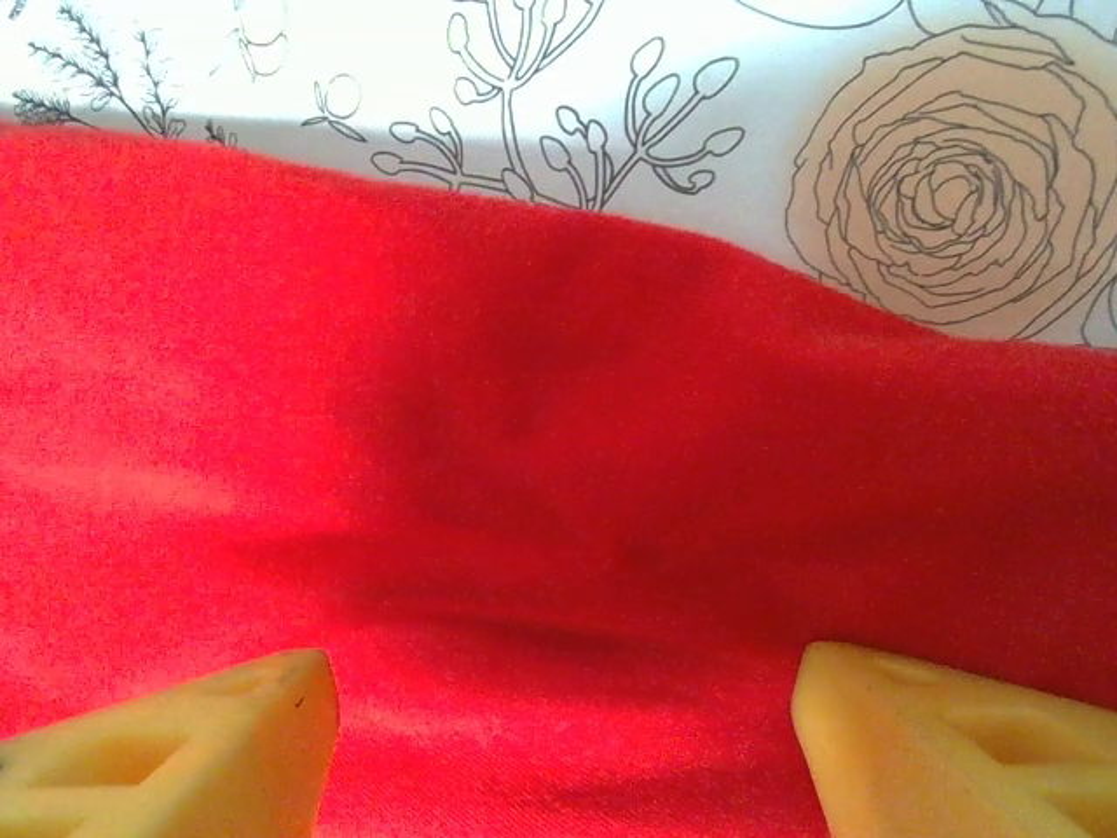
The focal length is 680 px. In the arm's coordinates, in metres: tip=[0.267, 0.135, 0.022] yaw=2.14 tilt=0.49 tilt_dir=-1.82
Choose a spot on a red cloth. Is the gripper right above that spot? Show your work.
Red cloth: pixel (564, 470)
Going straight down, the gripper lands at: (589, 655)
Gap right in the image ≈ -0.002 m
Gap up in the image ≈ 0.028 m
Image right, in the arm's axes = (cos(yaw), sin(yaw)) = (cos(2.14), sin(2.14)) = (-0.539, 0.842)
Image up, in the arm's axes = (-sin(yaw), cos(yaw)) = (-0.842, -0.539)
Move = gap right × image right + gap up × image up = -0.002 × (-0.539, 0.842) + 0.028 × (-0.842, -0.539) = (-0.022, -0.017) m
New position = tip + move = (0.267, 0.135) + (-0.022, -0.017) = (0.245, 0.118) m
Distance to move = √((-0.022)² + (-0.017)²) = 0.028 m
Lined up (within 0.02 m)? 0.028 ≥ 0.02, so no
